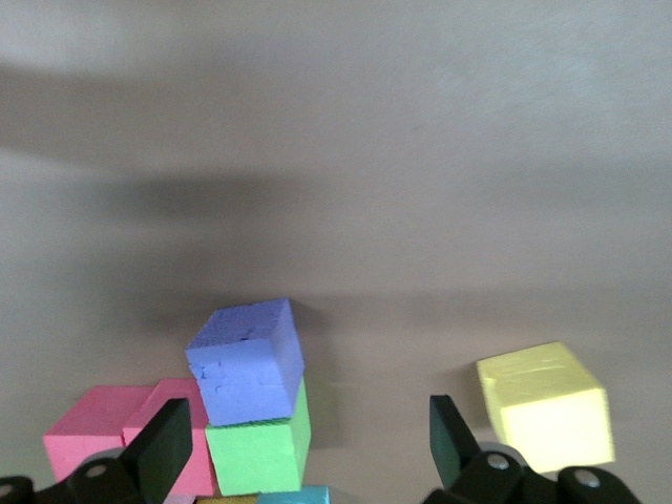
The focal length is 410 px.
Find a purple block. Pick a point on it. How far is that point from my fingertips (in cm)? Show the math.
Where the fingertips would meet: at (311, 401), depth ≈ 16.4 cm
Purple block: at (246, 359), depth ≈ 26.0 cm
Forward = object depth - fingertip depth = 26.0 - 16.4 = 9.6 cm
Right of the fingertips ≈ -4.8 cm
Down from the fingertips ≈ 0.8 cm
Straight-line distance = sqrt(forward^2 + right^2 + down^2) = sqrt(9.6^2 + (-4.8)^2 + 0.8^2) = 10.8 cm
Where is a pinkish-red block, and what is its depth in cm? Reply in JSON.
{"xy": [89, 429], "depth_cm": 29.4}
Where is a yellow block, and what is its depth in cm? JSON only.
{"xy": [547, 404], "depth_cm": 25.6}
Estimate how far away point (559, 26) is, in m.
0.25
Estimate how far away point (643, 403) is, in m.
0.32
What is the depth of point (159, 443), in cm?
12.2
